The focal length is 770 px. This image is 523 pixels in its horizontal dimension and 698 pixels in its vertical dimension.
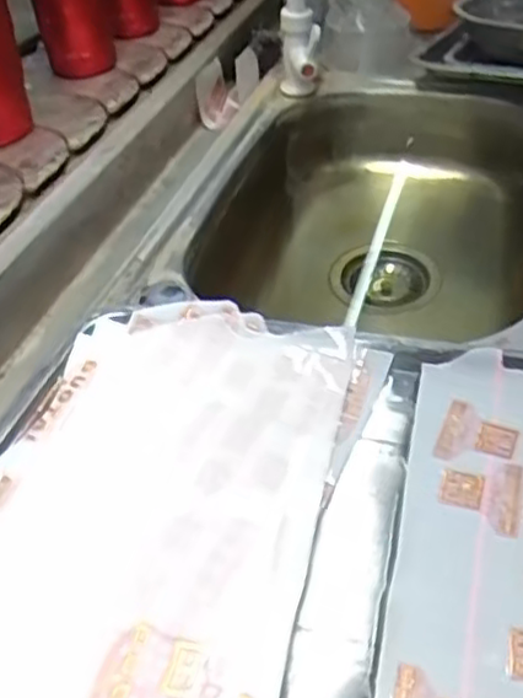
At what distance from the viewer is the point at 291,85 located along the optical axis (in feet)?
2.70

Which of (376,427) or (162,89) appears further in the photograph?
(162,89)

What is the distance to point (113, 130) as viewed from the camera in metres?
0.73

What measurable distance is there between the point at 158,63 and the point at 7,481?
0.56 m

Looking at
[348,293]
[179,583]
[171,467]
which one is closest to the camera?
[179,583]

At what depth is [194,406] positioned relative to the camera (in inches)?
18.98

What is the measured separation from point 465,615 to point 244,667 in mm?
104

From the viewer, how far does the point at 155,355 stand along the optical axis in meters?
0.52

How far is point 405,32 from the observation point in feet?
2.68

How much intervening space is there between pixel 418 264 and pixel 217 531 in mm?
373

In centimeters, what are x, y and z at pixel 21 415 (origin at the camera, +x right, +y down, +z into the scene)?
(-14.5, 4.0, 48.8)

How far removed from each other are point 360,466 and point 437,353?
9.5 cm

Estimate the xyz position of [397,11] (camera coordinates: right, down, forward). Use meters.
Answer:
(0.148, -0.370, 0.813)

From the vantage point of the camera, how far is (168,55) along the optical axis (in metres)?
0.86

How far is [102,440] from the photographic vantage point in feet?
1.55

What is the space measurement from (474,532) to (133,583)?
17.4 centimetres

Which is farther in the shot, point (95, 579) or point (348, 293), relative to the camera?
point (348, 293)

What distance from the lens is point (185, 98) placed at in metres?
0.81

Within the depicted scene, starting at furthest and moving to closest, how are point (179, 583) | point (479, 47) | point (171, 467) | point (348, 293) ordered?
point (479, 47) > point (348, 293) > point (171, 467) > point (179, 583)

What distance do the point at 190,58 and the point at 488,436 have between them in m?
0.59

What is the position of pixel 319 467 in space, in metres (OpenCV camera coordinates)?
(0.033, 0.066, 0.443)

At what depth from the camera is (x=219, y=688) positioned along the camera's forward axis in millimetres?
356
